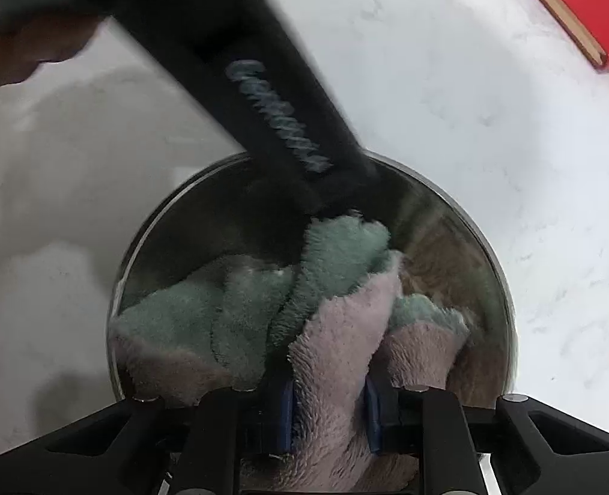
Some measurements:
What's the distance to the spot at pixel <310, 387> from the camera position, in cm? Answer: 11.1 cm
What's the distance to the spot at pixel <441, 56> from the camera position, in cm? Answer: 31.6 cm
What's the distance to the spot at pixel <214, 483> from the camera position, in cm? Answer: 6.1 cm
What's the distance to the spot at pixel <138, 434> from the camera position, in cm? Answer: 7.6 cm
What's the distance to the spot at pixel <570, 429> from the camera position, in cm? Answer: 7.3 cm
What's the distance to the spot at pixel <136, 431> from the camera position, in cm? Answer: 7.7 cm
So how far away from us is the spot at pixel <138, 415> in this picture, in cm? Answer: 8.3 cm
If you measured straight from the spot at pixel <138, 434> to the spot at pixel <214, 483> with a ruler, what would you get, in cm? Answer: 2.3 cm
